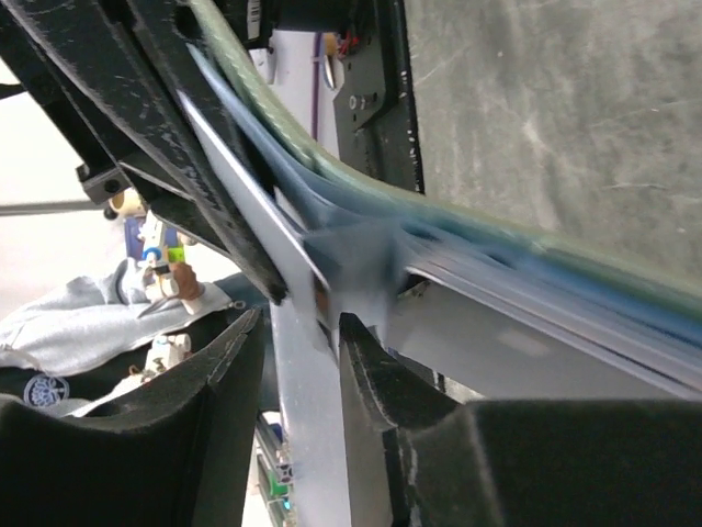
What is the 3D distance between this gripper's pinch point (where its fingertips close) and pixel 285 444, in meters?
0.71

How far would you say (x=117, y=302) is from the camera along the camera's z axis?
1117 millimetres

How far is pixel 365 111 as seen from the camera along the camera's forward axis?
34.6 cm

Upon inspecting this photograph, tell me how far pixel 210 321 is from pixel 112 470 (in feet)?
3.64

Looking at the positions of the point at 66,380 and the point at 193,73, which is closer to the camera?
the point at 193,73

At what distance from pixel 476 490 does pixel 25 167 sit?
2961 mm

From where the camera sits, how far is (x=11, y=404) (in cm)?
3.2

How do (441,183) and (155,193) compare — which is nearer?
(155,193)

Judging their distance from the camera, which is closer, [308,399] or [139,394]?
[139,394]

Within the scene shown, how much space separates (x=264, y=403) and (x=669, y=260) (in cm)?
100.3

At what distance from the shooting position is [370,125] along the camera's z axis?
356 mm

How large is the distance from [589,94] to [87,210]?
107.93 inches

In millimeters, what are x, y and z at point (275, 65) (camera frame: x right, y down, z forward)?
(-101, -263, 625)

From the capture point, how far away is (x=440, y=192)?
11.04 inches

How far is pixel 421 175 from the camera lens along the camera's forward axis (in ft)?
0.99

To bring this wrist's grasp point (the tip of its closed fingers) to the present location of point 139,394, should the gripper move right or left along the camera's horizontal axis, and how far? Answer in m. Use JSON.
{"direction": "left", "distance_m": 0.020}

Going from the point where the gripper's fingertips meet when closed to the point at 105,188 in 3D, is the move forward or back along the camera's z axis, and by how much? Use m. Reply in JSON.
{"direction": "forward", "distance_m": 0.030}

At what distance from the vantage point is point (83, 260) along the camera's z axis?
7.939 feet

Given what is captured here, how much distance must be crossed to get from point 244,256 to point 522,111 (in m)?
0.15

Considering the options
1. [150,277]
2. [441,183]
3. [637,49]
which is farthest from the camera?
[150,277]

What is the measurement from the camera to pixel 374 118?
34.4 cm

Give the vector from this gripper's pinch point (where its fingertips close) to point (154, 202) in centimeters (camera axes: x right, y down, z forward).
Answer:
(-5.9, -4.1, 2.8)

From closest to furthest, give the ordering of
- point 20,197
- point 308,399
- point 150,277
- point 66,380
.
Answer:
1. point 308,399
2. point 66,380
3. point 150,277
4. point 20,197

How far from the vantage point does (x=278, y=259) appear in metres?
0.13

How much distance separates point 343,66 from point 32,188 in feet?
8.60

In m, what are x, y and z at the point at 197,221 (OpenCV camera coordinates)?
(-0.055, -0.015, 0.167)

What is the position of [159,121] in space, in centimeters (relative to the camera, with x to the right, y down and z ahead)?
(-5.3, -3.9, 12.7)
